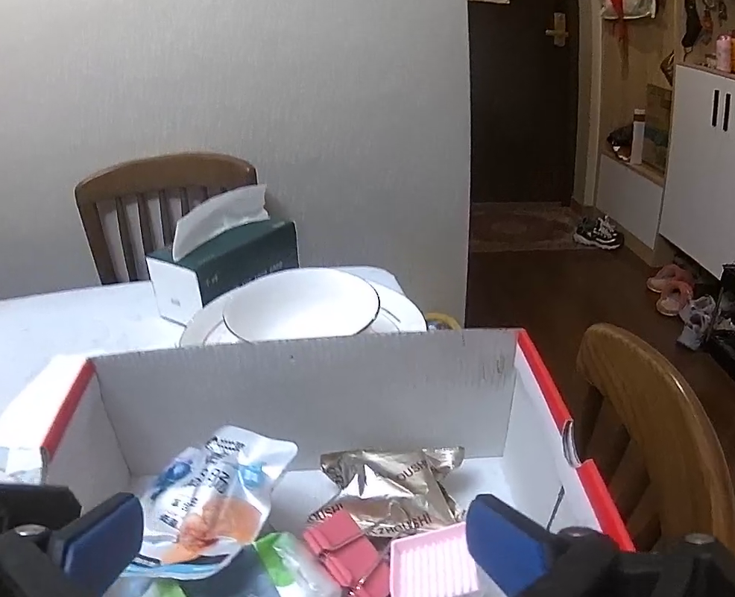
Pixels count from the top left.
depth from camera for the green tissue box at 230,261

1.8ft

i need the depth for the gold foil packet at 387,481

1.0ft

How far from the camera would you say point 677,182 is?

6.9ft

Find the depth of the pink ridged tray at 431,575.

0.8ft

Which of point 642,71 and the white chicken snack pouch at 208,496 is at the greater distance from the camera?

point 642,71

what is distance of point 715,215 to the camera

6.2ft

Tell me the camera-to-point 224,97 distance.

3.8ft

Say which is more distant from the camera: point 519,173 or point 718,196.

point 519,173

